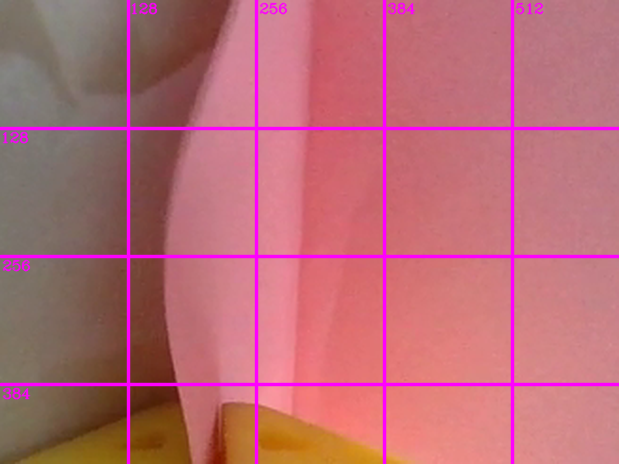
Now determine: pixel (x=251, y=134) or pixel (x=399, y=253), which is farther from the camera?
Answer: Pixel (x=399, y=253).
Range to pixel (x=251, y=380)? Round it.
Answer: 10 cm.
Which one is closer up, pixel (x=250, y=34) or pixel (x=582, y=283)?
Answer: Pixel (x=250, y=34).
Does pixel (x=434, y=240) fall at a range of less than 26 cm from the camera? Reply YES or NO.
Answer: YES.
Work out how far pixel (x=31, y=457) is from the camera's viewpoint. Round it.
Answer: 7 cm.
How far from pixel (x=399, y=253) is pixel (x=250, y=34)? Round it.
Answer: 4 cm.
